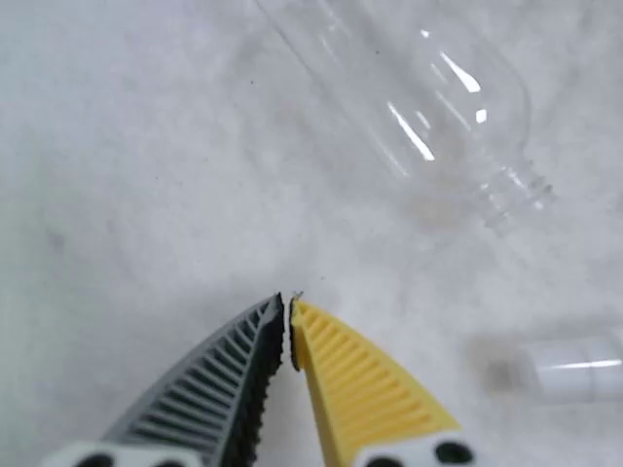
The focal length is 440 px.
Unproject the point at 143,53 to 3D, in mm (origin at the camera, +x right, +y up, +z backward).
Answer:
(-66, 71, -172)

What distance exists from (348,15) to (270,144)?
0.185ft

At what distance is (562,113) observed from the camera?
0.473 feet

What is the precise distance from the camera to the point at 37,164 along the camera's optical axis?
0.556 feet

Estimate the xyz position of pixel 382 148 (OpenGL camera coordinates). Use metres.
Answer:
(0.023, 0.029, -0.151)

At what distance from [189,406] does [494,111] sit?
128mm

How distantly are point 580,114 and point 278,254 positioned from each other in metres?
0.109

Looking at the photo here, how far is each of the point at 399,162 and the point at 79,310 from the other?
0.123 meters

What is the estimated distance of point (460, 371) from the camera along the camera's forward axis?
5.28 inches

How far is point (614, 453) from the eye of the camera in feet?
0.408

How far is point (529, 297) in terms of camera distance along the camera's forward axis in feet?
0.443

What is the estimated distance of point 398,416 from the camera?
8.6 cm

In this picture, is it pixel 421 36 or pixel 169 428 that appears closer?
pixel 169 428

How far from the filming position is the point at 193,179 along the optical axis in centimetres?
15.9

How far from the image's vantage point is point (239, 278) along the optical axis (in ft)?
0.490

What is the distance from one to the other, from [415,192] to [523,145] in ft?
0.124

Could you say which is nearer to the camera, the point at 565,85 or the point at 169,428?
the point at 169,428

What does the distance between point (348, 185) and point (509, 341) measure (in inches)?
2.77

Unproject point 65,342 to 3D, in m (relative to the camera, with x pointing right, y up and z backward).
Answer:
(-0.087, -0.038, -0.154)

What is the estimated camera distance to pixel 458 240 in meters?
0.141

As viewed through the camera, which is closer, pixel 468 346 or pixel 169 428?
pixel 169 428
